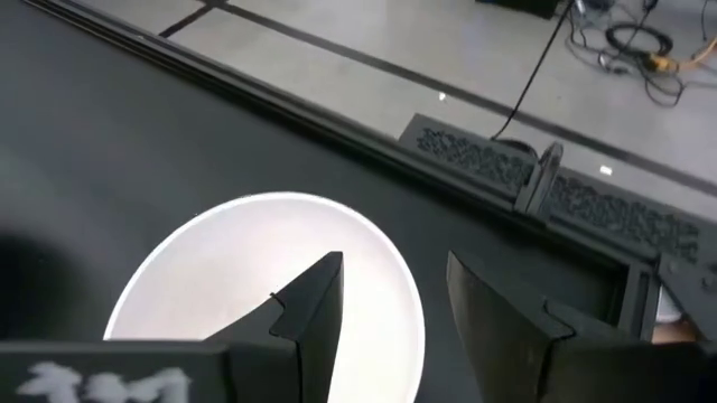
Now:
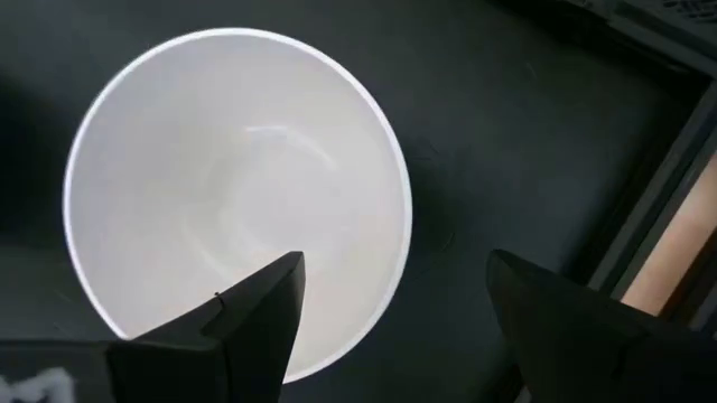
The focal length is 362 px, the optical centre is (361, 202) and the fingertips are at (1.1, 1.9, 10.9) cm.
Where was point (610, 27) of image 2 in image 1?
[547, 229]
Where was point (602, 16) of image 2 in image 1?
[540, 221]
